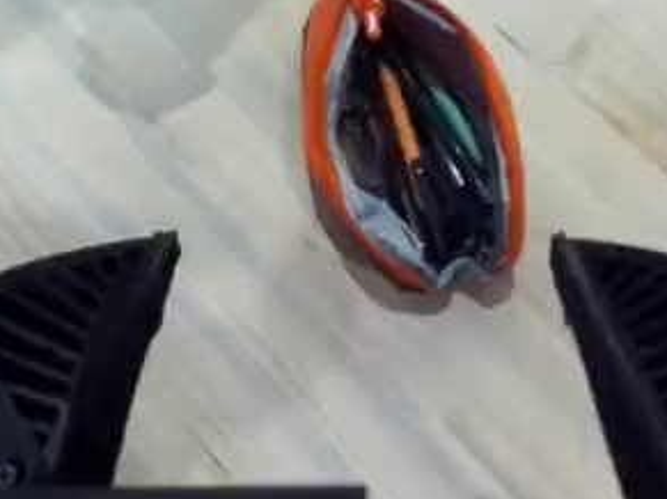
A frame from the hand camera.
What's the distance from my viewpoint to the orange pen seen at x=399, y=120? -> 0.518 meters from the camera.
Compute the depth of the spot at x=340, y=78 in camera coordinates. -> Roughly 0.474 meters from the viewpoint.
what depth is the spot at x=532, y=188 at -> Maybe 0.548 meters.
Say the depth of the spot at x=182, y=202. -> 0.537 meters, roughly.
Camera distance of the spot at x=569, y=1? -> The camera is 0.601 meters from the spot at x=569, y=1.
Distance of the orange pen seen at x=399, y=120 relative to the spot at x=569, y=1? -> Straight line: 0.188 meters.
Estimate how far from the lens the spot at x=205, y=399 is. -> 0.496 meters.
